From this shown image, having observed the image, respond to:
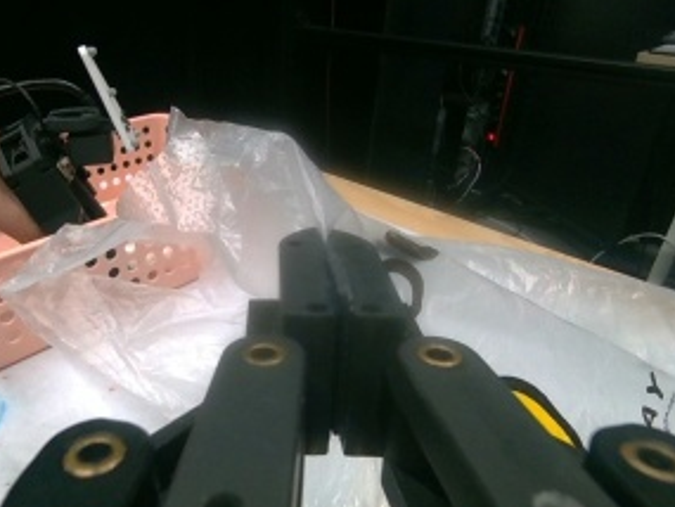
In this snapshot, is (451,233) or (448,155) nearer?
(451,233)

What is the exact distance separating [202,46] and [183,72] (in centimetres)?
10.3

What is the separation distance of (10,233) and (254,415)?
340 mm

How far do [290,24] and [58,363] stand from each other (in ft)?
4.451

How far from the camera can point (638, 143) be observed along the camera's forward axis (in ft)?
5.415

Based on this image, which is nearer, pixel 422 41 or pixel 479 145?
pixel 422 41

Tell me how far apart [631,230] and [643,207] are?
0.276 feet

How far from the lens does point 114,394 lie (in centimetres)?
29.8

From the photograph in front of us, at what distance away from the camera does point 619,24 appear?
1850 millimetres

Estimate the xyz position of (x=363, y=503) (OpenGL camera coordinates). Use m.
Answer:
(0.012, -0.119, -0.246)

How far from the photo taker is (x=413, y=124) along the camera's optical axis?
1.705 metres

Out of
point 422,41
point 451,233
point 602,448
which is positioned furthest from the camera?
point 422,41

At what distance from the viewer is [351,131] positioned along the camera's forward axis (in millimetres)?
1609

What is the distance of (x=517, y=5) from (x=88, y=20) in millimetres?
1550

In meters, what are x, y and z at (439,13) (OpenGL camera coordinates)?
(0.315, 0.757, -1.665)

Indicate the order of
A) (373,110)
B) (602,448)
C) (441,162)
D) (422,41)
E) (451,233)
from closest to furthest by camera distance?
(602,448), (451,233), (422,41), (373,110), (441,162)

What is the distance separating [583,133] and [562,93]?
0.169m

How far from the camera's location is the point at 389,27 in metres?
1.476

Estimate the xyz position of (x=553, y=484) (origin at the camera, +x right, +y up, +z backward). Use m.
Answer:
(0.021, -0.023, -0.053)

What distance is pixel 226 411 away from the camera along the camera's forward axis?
0.195 feet

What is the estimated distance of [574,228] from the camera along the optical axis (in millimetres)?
1872

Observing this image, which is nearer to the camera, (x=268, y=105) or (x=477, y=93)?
(x=268, y=105)

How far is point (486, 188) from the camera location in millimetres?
2116
